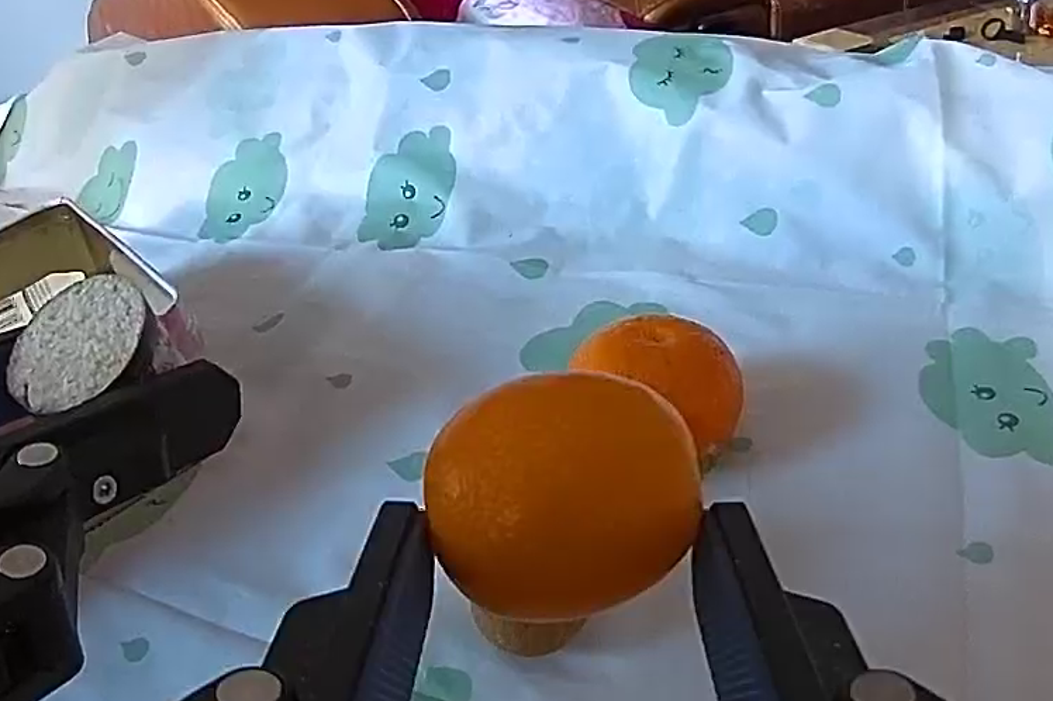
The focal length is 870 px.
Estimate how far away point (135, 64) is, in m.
0.442
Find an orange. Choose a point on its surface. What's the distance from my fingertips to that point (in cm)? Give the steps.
Where the fingertips would meet: pixel (564, 542), depth: about 12.9 cm
Orange: pixel (558, 487), depth: about 10.8 cm
Ahead = object depth - fingertip depth = 10.8 - 12.9 = -2.1 cm
Right of the fingertips: about -0.1 cm
Down from the fingertips: about -1.3 cm
Distance = sqrt(ahead^2 + right^2 + down^2) = sqrt((-2.1)^2 + (-0.1)^2 + (-1.3)^2) = 2.5 cm
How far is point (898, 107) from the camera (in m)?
0.302
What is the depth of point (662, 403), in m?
0.118
